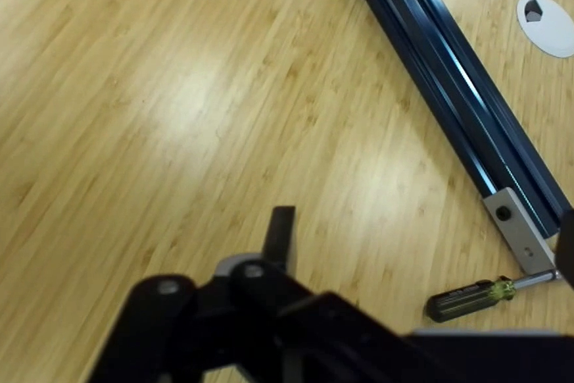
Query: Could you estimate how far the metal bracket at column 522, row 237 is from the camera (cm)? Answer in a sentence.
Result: The distance between the lens and the metal bracket at column 522, row 237 is 42.0 cm.
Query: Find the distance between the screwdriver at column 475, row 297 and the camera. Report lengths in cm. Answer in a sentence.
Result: Measured from the camera, the screwdriver at column 475, row 297 is 38.4 cm away.
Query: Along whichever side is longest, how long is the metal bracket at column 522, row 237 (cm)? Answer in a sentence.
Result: The estimate for the length of the metal bracket at column 522, row 237 is 7.7 cm.
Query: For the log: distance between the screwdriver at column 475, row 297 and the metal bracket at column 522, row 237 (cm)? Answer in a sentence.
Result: A straight line from the screwdriver at column 475, row 297 to the metal bracket at column 522, row 237 would be 7.5 cm long.
